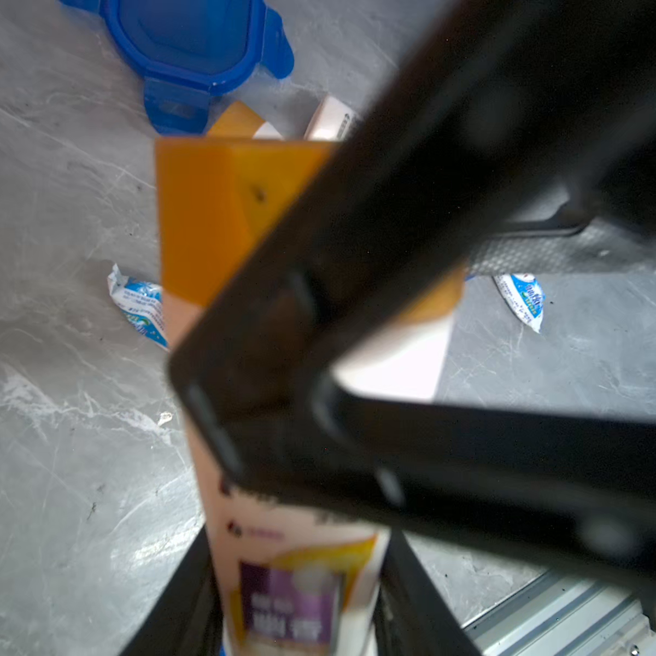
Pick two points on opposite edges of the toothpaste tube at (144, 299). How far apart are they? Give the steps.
Physical size ~ 2.3 cm
Edge pixels: (130, 322), (154, 284)
Size in the image = sqrt((154 - 130)**2 + (322 - 284)**2) = 45 px
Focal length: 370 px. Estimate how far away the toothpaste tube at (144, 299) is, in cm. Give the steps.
Distance from the camera = focal length * physical size / size in the image = 370 * 2.3 / 45 = 18.9 cm
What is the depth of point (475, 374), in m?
0.274
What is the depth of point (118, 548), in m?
0.192
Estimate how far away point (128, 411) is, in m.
0.194
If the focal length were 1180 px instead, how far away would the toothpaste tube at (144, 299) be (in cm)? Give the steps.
Distance from the camera = focal length * physical size / size in the image = 1180 * 2.3 / 45 = 60.3 cm
